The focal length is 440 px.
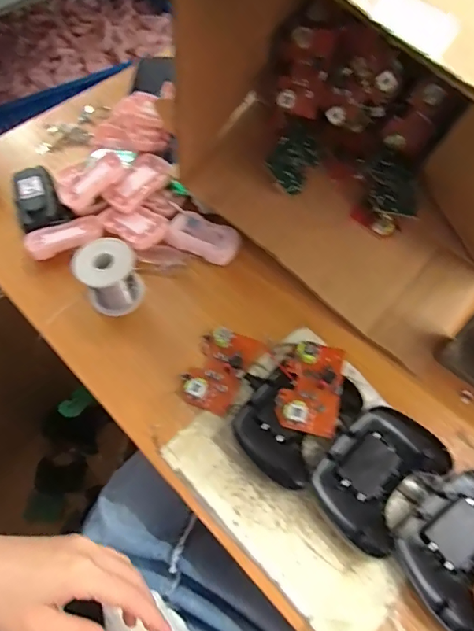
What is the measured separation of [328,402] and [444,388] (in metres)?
0.13

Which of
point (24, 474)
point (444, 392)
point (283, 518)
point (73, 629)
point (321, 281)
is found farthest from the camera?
point (24, 474)

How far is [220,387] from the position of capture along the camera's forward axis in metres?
0.46

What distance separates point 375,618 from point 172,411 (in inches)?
9.74

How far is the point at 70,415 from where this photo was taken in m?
1.18

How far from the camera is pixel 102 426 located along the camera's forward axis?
45.75 inches

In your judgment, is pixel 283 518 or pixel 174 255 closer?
pixel 283 518

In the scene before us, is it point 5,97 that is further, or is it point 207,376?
point 5,97

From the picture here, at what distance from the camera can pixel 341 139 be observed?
55.8cm

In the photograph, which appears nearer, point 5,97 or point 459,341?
point 459,341

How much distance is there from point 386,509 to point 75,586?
0.841ft

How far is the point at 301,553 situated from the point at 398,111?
504 mm

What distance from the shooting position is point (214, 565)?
43.5cm

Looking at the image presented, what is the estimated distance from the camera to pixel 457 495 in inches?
15.60

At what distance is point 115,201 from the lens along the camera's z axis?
561 mm

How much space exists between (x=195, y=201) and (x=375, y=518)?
0.40m

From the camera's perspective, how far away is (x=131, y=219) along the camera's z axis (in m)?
0.55

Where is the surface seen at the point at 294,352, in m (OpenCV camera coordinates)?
(0.058, 0.037, 0.449)

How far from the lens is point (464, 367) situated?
448mm

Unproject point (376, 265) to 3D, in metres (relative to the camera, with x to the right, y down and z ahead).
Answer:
(0.164, -0.059, 0.522)

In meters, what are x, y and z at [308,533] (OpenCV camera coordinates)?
(0.063, 0.192, 0.391)

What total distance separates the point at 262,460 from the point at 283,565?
0.283 ft

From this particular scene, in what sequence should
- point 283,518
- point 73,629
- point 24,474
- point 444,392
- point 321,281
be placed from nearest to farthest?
point 73,629 < point 283,518 < point 444,392 < point 321,281 < point 24,474
